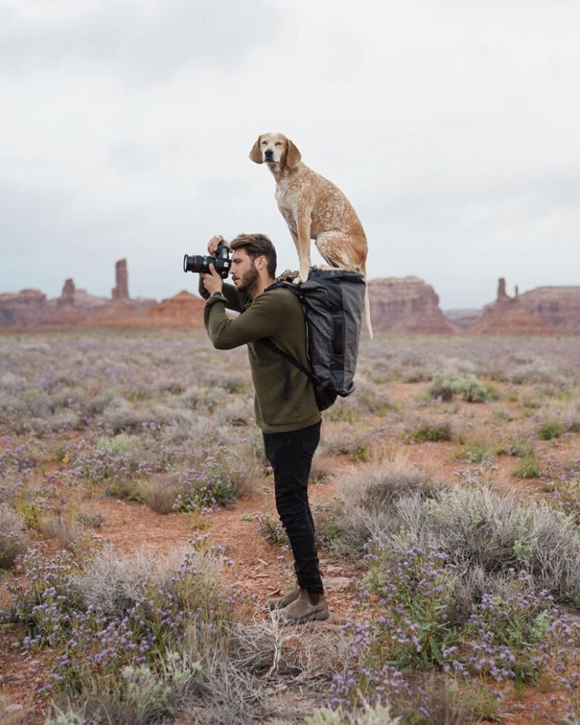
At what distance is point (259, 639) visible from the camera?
3.09 meters

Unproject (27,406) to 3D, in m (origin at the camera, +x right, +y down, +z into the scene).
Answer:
(-4.69, 0.78, 10.02)

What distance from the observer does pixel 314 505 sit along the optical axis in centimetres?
527

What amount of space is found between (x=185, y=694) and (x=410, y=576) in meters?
1.47

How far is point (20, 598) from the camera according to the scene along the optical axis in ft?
11.5

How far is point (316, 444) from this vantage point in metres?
3.35

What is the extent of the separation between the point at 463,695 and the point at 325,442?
5.33 m

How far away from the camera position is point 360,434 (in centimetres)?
809

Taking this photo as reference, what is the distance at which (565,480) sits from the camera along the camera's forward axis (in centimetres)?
586

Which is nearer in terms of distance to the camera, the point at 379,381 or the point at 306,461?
the point at 306,461

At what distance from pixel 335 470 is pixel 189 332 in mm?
73500

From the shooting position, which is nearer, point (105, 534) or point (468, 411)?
point (105, 534)

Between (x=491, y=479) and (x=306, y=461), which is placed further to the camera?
(x=491, y=479)

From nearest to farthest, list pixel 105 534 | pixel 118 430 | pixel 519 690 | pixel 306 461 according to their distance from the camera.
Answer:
pixel 519 690
pixel 306 461
pixel 105 534
pixel 118 430

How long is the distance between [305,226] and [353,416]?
22.8ft

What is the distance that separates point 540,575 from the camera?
11.8 ft

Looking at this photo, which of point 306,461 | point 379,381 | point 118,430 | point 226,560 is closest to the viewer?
point 306,461

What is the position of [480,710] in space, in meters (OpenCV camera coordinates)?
(0.86, 1.56, 2.53)

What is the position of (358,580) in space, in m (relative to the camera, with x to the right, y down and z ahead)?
(0.49, 1.56, 4.02)

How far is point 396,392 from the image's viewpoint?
13.6 meters

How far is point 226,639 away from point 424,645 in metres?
1.04

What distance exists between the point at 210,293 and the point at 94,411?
7.83 metres

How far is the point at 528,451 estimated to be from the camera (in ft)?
24.1
